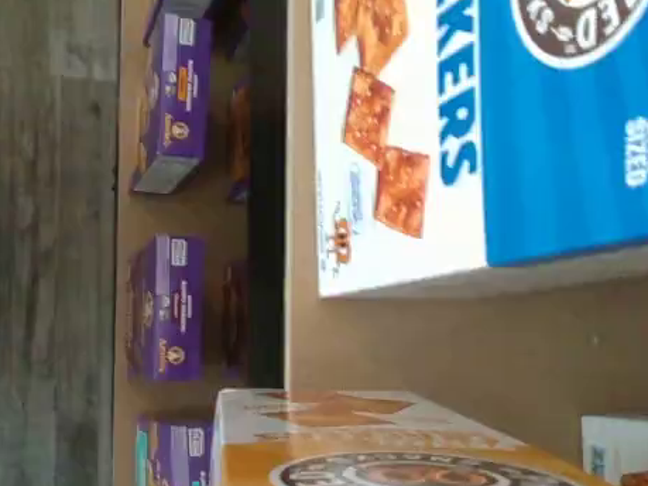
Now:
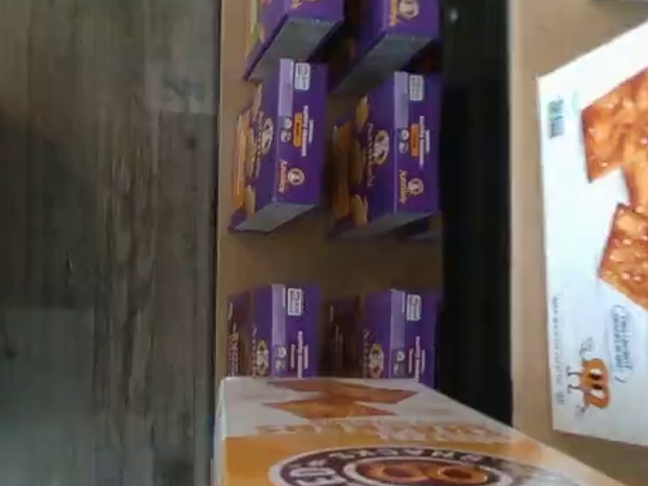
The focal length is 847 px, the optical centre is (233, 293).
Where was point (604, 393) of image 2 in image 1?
[347, 249]
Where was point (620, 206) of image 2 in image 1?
[355, 70]
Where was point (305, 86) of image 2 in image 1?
[190, 42]
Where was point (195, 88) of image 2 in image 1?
[99, 55]
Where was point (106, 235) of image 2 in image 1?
[9, 200]
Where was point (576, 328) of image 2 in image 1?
[331, 196]
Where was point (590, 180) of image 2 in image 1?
[338, 52]
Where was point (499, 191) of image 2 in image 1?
[279, 80]
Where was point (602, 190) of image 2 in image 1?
[345, 59]
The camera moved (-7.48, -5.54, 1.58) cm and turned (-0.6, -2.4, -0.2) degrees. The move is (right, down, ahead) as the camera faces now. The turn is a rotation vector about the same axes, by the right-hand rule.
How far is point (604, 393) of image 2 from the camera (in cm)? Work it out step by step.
Match in image 1: (347, 249)
Lens distortion: small
Corrected for the turn = (347, 249) rotated by (0.6, 2.4, 0.2) degrees = (384, 240)
Parallax in x = 384 − 604 = -220 px
Pixels from centre = 384 − 233 = 151 px
Depth = (focal length × move right − pixels from centre × move ahead) ÷ parallax = (847 × (-7.48) − 151 × 1.58) ÷ (-220) = (-6335.56 − 238.58) ÷ (-220) = -6574.14 ÷ (-220) = 29.9 cm
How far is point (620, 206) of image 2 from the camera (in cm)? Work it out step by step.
Match in image 1: (355, 70)
Lens distortion: small
Corrected for the turn = (355, 70) rotated by (0.6, 2.4, 0.2) degrees = (393, 59)
Parallax in x = 393 − 620 = -227 px
Pixels from centre = 393 − 233 = 160 px
Depth = (focal length × move right − pixels from centre × move ahead) ÷ parallax = (847 × (-7.48) − 160 × 1.58) ÷ (-227) = (-6335.56 − 252.8) ÷ (-227) = -6588.36 ÷ (-227) = 29.0 cm
